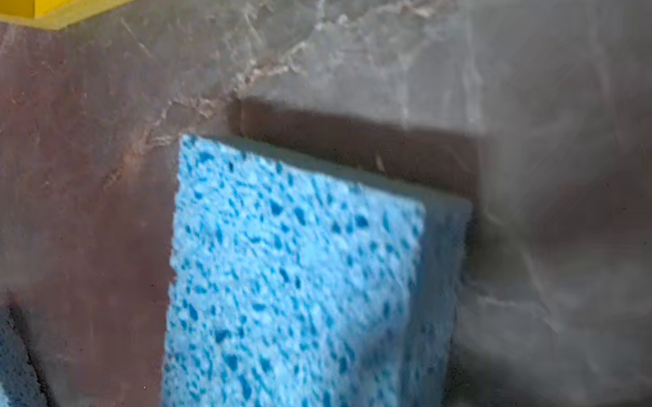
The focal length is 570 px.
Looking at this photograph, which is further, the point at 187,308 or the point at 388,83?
the point at 187,308

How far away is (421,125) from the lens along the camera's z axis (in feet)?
0.37

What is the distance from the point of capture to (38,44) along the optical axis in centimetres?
25.1

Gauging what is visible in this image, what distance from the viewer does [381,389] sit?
4.02 inches

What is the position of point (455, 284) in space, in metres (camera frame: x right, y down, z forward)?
(0.025, 0.014, 0.106)

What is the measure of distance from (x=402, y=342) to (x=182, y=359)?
0.07 metres

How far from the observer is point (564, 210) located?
9.2cm

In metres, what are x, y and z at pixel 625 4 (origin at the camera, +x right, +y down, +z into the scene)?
(0.047, -0.029, 0.084)

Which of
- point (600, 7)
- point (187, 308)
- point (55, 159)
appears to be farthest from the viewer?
point (55, 159)

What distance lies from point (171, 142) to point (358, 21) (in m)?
0.08

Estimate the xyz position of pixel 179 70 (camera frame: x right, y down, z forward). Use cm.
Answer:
(-4.2, -3.7, 17.5)

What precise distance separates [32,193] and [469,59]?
0.22 m

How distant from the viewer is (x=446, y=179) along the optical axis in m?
0.11

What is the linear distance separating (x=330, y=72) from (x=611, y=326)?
77mm

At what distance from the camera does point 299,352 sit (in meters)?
0.12

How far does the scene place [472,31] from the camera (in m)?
0.10

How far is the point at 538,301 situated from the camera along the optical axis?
3.81 inches

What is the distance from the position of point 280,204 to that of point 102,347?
0.13 metres

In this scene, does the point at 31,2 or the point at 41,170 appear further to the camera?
the point at 41,170

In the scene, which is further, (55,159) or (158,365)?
(55,159)

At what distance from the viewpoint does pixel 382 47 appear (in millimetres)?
119

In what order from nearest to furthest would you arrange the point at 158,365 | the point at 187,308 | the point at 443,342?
the point at 443,342, the point at 187,308, the point at 158,365
